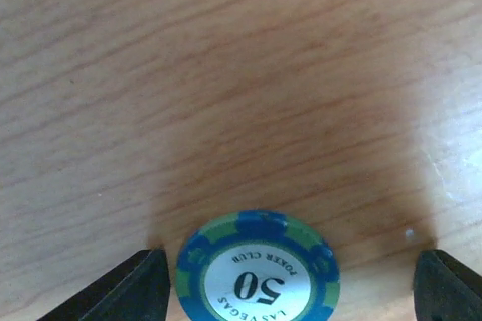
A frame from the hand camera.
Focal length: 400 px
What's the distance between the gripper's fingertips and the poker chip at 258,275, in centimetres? 0.8
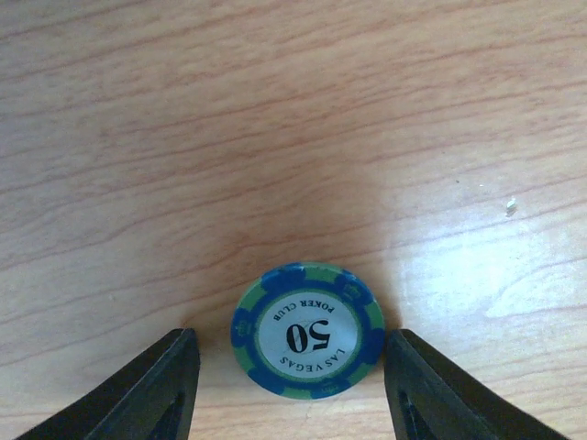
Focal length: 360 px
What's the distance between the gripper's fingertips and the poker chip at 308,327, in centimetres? 0.9
